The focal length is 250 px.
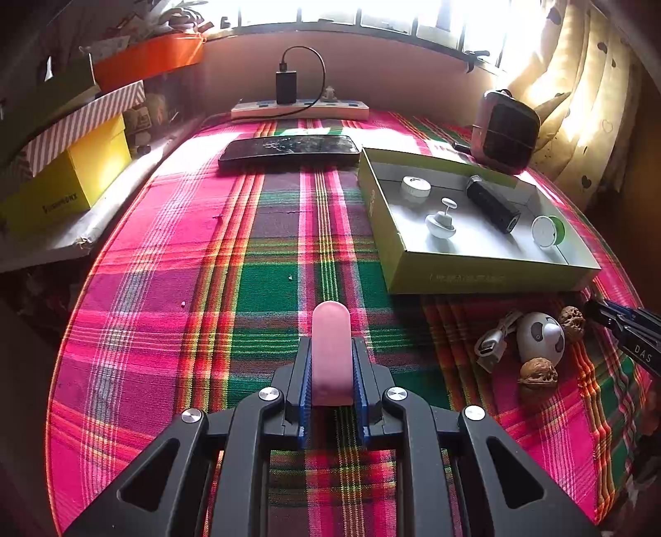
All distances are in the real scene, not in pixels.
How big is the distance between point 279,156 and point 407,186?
0.456 feet

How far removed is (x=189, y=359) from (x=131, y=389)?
0.044 m

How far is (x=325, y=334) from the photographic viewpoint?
0.349ft

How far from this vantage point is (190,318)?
13.5 centimetres

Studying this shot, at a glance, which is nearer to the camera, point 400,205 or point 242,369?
point 242,369

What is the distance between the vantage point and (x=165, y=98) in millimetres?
320

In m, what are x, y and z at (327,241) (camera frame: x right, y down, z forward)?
(-0.002, -0.028, 0.183)

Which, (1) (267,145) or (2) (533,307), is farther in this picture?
(1) (267,145)

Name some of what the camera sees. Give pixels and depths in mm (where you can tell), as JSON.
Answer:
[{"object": "power strip", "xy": [299, 108], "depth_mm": 381}, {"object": "pink rounded bar", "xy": [330, 326], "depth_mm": 108}, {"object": "USB cable", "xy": [493, 340]}, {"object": "dark phone", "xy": [289, 149], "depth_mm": 258}]

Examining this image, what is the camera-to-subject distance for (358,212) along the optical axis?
0.207 metres

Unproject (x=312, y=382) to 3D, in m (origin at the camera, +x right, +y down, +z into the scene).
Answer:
(-0.007, 0.043, 0.100)

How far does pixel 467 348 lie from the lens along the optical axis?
0.440 feet

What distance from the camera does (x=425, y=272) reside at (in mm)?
136

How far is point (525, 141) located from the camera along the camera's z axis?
0.896 ft

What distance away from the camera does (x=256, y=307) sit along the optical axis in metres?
0.144

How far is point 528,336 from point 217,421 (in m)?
0.171

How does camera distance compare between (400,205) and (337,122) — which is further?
(337,122)

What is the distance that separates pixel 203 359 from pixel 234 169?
0.696 feet
